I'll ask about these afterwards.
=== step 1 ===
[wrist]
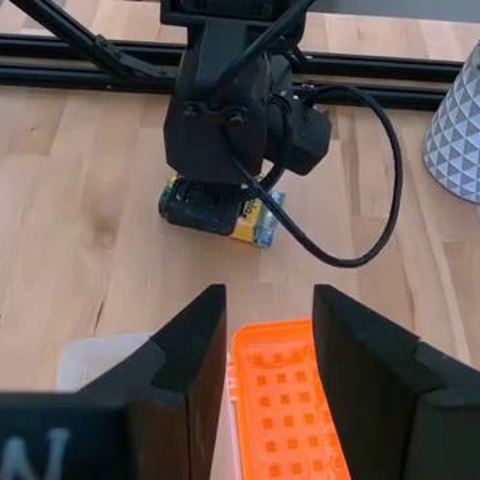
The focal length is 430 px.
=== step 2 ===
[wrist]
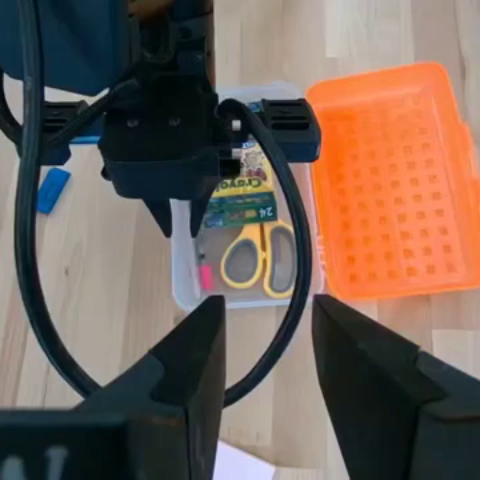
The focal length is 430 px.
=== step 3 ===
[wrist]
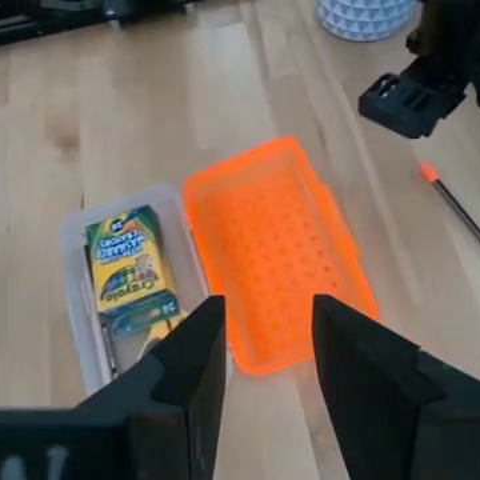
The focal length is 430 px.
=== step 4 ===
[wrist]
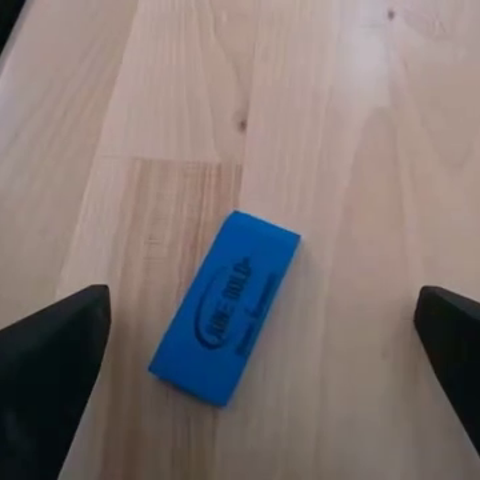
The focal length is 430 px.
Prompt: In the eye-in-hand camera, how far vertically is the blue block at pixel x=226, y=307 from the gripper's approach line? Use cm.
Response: 0.6 centimetres up

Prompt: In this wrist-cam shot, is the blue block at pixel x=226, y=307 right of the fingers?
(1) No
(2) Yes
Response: (1) No

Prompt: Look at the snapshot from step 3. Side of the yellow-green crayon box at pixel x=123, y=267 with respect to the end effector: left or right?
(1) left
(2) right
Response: (1) left

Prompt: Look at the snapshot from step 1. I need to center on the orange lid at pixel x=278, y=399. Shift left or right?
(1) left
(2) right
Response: (2) right

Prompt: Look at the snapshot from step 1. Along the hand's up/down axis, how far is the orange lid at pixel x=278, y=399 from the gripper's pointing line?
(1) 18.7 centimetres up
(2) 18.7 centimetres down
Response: (2) 18.7 centimetres down

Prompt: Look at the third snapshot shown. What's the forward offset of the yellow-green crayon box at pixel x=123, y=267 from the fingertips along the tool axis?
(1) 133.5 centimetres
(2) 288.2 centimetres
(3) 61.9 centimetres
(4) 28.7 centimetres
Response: (4) 28.7 centimetres

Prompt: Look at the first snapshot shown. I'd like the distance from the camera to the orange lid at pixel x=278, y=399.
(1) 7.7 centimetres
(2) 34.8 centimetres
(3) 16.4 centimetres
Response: (2) 34.8 centimetres

